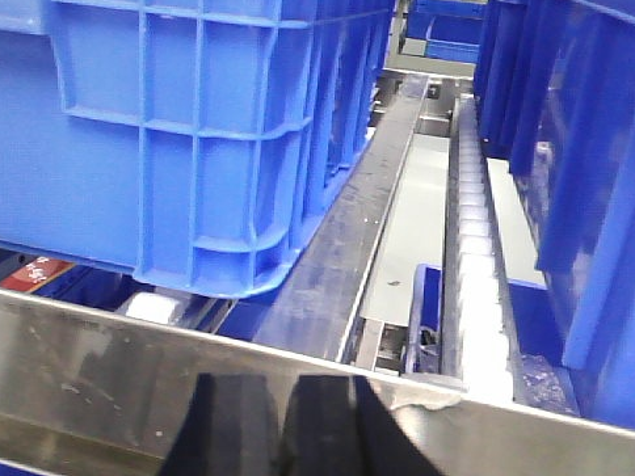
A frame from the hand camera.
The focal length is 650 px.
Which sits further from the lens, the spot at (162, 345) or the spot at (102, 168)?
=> the spot at (102, 168)
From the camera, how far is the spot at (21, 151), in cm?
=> approximately 31.1 cm
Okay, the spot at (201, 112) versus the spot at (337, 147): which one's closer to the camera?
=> the spot at (201, 112)
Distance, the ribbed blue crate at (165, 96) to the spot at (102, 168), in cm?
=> approximately 5.1 cm
